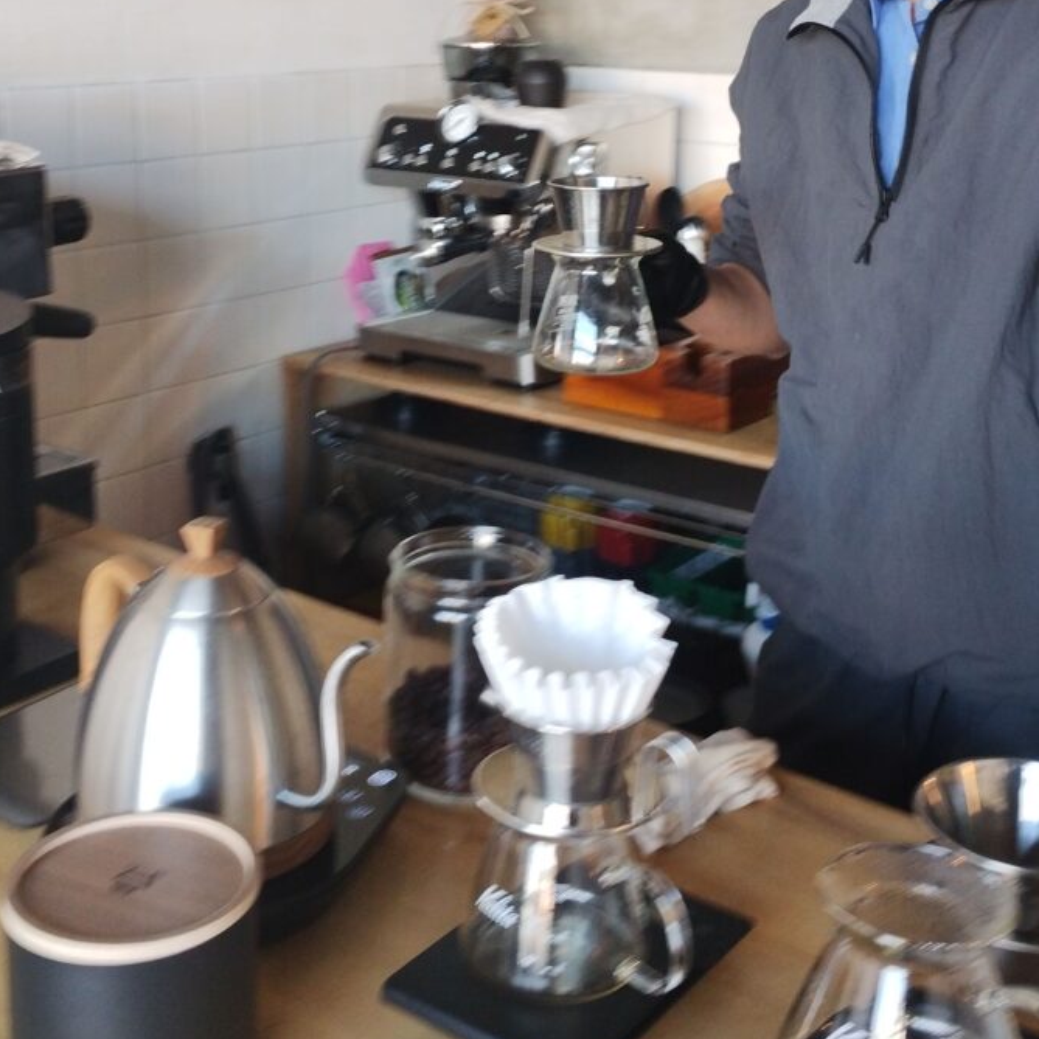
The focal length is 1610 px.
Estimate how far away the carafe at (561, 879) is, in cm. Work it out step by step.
Endpoints: (642, 722), (642, 995)
Physical size ≈ 14.8 cm
Size in the image = 995 - 722 = 273 px
Depth = focal length · physical size / size in the image = 1610 · 14.8 / 273 = 87.3 cm
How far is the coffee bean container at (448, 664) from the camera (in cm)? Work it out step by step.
Endpoints: (491, 527), (416, 793)
Physical size ≈ 19.2 cm
Size in the image = √((491 - 416)² + (793 - 527)²) = 276 px
Depth = focal length · physical size / size in the image = 1610 · 19.2 / 276 = 112.0 cm
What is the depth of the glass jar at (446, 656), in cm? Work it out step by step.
Endpoints: (489, 526), (413, 791)
Physical size ≈ 19.2 cm
Size in the image = √((489 - 413)² + (791 - 526)²) = 276 px
Depth = focal length · physical size / size in the image = 1610 · 19.2 / 276 = 112.0 cm
